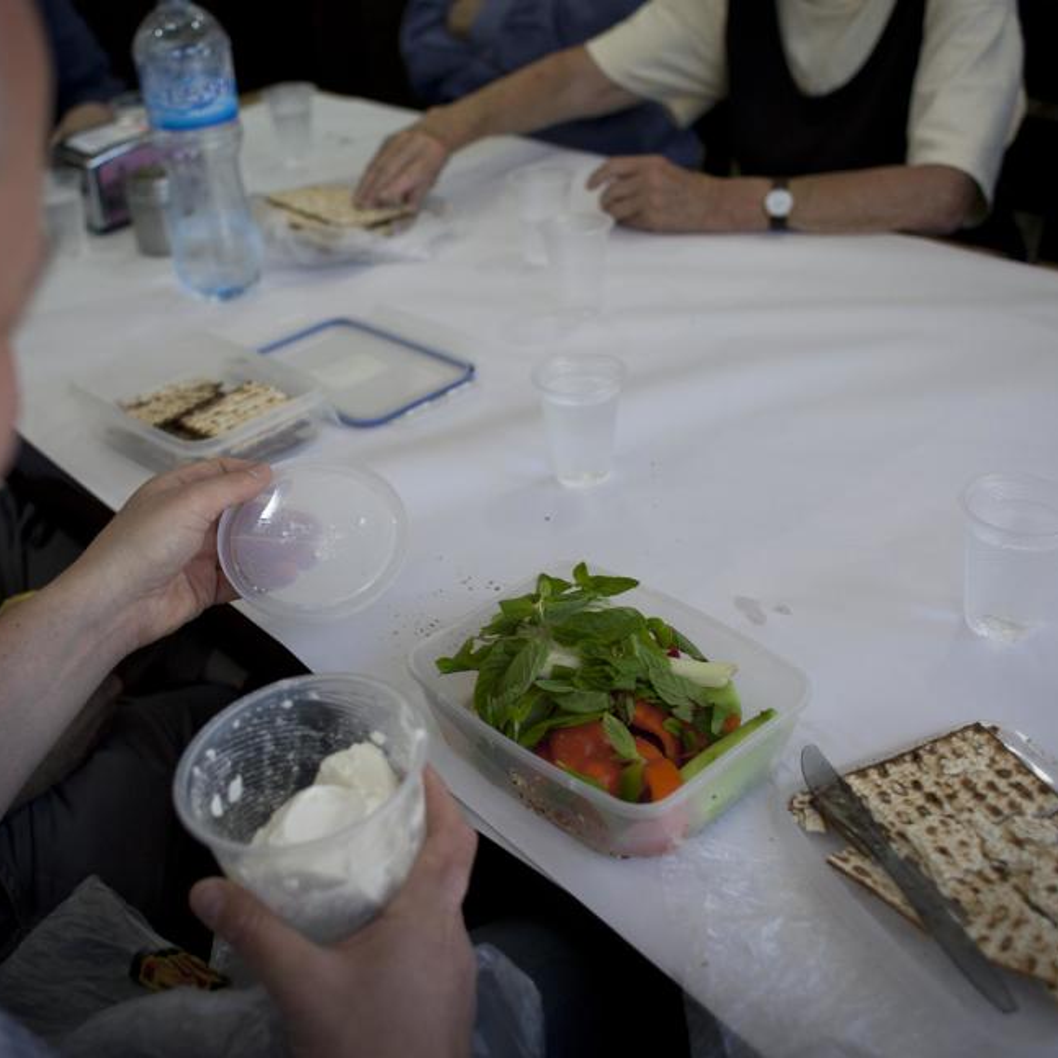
which one closer to camera, point (208, 201) or the matza cracker at (1022, 872)? -> the matza cracker at (1022, 872)
Need the closer of point (905, 653) and the clear plastic food container at (587, 800) to the camera. -> the clear plastic food container at (587, 800)
Any idea how far the clear plastic food container at (587, 800) is from the blue rimmed container lid at (368, 368)? -> about 53.1 centimetres
